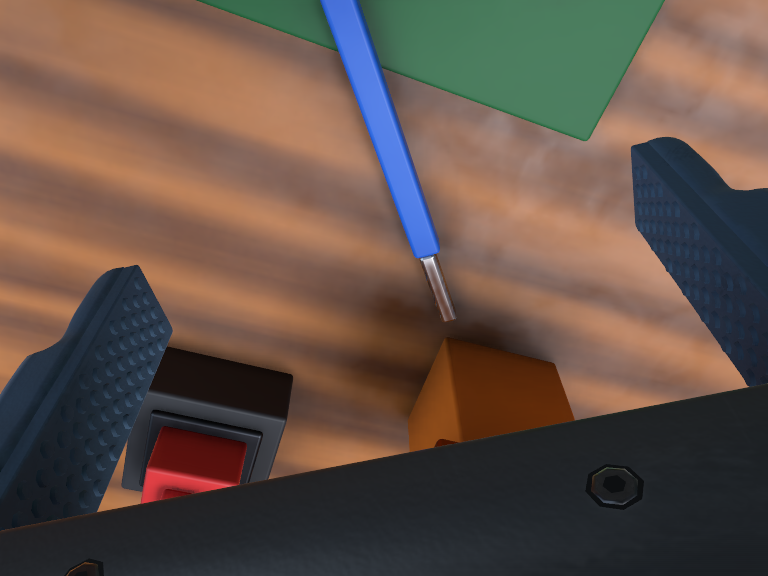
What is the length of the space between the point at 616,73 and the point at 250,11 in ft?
0.45

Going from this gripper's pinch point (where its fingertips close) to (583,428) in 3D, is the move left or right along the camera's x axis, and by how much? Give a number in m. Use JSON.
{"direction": "right", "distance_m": 0.019}

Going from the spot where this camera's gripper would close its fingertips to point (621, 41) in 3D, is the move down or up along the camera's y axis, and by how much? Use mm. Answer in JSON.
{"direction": "up", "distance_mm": 81}

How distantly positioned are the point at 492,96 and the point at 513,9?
3.2 centimetres

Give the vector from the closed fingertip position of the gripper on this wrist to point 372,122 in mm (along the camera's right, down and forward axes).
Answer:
(-4, -53, 101)

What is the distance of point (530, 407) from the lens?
0.990ft

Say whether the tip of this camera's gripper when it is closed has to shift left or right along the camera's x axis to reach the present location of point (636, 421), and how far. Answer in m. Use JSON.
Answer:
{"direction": "right", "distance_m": 0.024}

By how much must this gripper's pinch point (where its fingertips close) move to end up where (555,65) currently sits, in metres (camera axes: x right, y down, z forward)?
(0.064, -0.074, 0.099)

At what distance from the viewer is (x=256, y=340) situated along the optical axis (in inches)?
12.97

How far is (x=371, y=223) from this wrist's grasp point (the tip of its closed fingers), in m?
0.14

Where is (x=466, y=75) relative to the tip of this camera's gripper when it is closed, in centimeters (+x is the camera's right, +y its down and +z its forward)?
(3.1, -7.0, 10.0)

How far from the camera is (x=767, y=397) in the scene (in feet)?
0.20

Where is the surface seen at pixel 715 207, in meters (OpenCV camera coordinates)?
(0.055, -0.013, 0.111)

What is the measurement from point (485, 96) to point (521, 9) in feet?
0.11

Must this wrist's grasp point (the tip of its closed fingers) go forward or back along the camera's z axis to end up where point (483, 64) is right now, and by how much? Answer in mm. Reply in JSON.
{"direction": "forward", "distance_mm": 98}

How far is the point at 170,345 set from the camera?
330 millimetres

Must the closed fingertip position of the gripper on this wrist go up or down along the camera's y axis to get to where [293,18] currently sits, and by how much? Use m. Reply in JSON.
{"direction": "up", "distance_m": 0.087}

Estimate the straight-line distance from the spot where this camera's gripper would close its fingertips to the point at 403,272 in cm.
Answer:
15.7

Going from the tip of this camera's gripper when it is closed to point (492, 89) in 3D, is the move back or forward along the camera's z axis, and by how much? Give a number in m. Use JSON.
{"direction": "forward", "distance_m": 0.103}

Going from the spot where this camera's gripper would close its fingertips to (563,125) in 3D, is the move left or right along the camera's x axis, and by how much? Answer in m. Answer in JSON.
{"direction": "right", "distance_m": 0.071}
